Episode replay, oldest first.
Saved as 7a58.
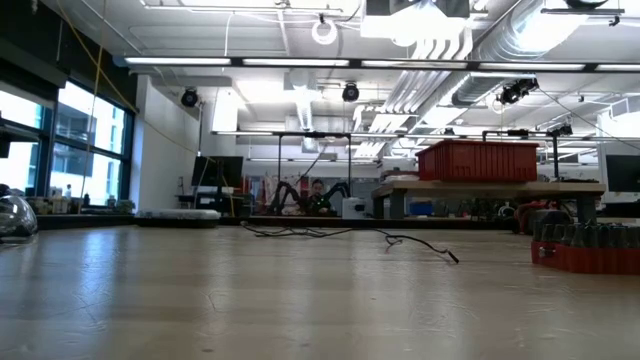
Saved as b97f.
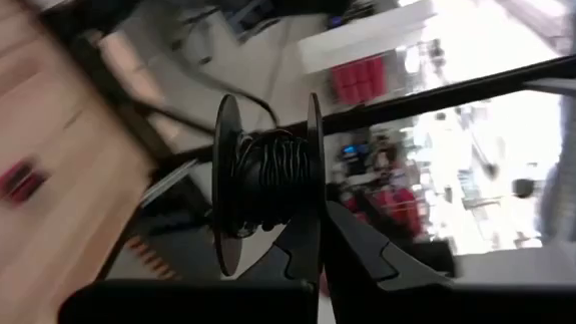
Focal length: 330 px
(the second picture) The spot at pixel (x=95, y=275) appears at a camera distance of sixty centimetres.
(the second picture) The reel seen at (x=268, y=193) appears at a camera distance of eleven centimetres.
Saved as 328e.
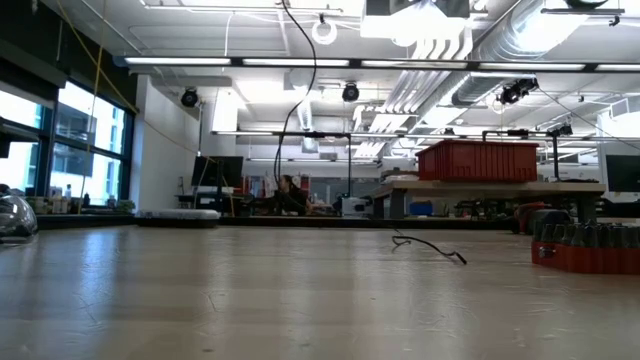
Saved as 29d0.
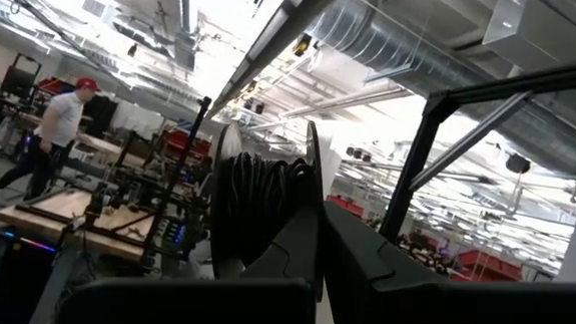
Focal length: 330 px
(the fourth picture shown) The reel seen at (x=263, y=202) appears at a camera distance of eleven centimetres.
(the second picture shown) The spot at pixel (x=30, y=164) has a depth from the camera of fifty-three centimetres.
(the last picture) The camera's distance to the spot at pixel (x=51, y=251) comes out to one hundred ninety-four centimetres.
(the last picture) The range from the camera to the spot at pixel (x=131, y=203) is two hundred seventy-four centimetres.
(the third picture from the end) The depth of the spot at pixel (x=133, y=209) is seventy-two centimetres.
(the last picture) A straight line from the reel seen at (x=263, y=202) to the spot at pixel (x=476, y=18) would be two hundred sixty-five centimetres long.
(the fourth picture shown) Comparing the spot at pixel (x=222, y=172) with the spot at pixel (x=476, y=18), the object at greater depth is the spot at pixel (x=476, y=18).
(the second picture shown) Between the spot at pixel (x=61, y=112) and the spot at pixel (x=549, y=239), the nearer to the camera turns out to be the spot at pixel (x=61, y=112).
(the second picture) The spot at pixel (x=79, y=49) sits sixty-four centimetres from the camera.
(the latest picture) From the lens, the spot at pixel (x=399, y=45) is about two hundred fifty-eight centimetres away.
